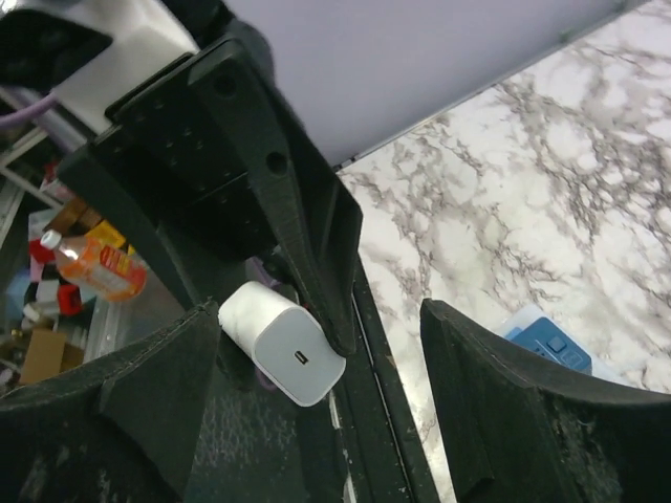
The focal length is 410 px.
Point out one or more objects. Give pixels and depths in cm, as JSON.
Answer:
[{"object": "plug", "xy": [281, 341], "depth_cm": 15.1}]

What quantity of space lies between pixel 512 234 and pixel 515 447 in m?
0.535

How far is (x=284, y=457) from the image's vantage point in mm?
534

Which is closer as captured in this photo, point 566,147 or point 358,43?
point 566,147

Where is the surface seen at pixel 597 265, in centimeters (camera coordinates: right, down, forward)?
(30.9, 1.3, 48.7)

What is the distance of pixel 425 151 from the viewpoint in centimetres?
72.6

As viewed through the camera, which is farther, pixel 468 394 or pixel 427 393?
pixel 427 393

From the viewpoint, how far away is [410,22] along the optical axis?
0.686 meters

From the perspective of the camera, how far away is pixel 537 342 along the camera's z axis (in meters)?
0.387

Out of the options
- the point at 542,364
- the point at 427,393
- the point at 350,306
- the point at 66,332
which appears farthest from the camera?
the point at 66,332

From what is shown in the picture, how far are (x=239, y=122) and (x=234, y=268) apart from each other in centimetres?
8.5

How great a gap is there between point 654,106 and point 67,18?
0.695 meters

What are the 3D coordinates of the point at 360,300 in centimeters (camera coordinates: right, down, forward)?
(3.2, 6.9, 61.8)

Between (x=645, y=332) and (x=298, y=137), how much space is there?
44.7 centimetres

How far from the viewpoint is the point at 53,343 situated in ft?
6.174

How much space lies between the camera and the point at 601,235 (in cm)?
50.4

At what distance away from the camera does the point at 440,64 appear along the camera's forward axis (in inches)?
29.49

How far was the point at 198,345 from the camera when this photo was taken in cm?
12.3
